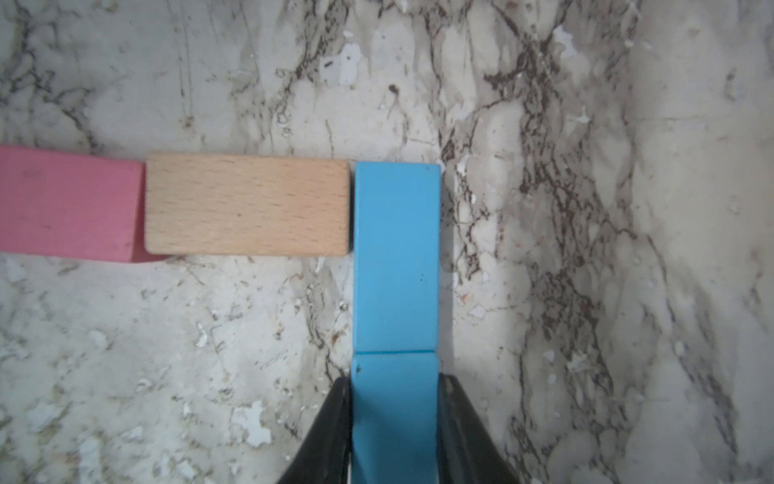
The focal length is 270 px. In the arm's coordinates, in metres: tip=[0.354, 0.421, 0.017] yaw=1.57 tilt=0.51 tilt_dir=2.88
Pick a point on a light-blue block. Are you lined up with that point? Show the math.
Light-blue block: pixel (393, 378)
Where the gripper would land: (390, 395)
Gap right in the image ≈ -0.001 m
Gap up in the image ≈ 0.009 m
Image right, in the arm's axes = (cos(yaw), sin(yaw)) = (cos(1.57), sin(1.57)) = (0.001, 1.000)
Image up, in the arm's axes = (-sin(yaw), cos(yaw)) = (-1.000, 0.001)
Move = gap right · image right + gap up · image up = -0.001 · (0.001, 1.000) + 0.009 · (-1.000, 0.001) = (-0.009, -0.001) m
Target = tip + move = (0.354, 0.421) + (-0.009, -0.001) = (0.345, 0.420) m
Length of the move = √((-0.009)² + (-0.001)²) = 0.009 m
Lined up (within 0.02 m)? 0.009 < 0.02, so yes
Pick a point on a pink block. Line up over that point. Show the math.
Pink block: pixel (71, 199)
Where the gripper would land: (390, 395)
Gap right in the image ≈ -0.095 m
Gap up in the image ≈ 0.061 m
Image right, in the arm's axes = (cos(yaw), sin(yaw)) = (cos(1.57), sin(1.57)) = (0.001, 1.000)
Image up, in the arm's axes = (-sin(yaw), cos(yaw)) = (-1.000, 0.001)
Move = gap right · image right + gap up · image up = -0.095 · (0.001, 1.000) + 0.061 · (-1.000, 0.001) = (-0.061, -0.095) m
Target = tip + move = (0.354, 0.421) + (-0.061, -0.095) = (0.293, 0.326) m
Length of the move = √((-0.061)² + (-0.095)²) = 0.113 m
Already lined up (within 0.02 m)? 0.113 ≥ 0.02, so no
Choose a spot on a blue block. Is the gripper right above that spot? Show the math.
Blue block: pixel (396, 188)
Where the gripper would land: (390, 395)
Gap right in the image ≈ 0.000 m
Gap up in the image ≈ 0.066 m
Image right, in the arm's axes = (cos(yaw), sin(yaw)) = (cos(1.57), sin(1.57)) = (0.001, 1.000)
Image up, in the arm's axes = (-sin(yaw), cos(yaw)) = (-1.000, 0.001)
Move = gap right · image right + gap up · image up = 0.000 · (0.001, 1.000) + 0.066 · (-1.000, 0.001) = (-0.066, 0.000) m
Target = tip + move = (0.354, 0.421) + (-0.066, 0.000) = (0.288, 0.421) m
Length of the move = √((-0.066)² + 0.000²) = 0.066 m
Lined up (within 0.02 m)? 0.066 ≥ 0.02, so no
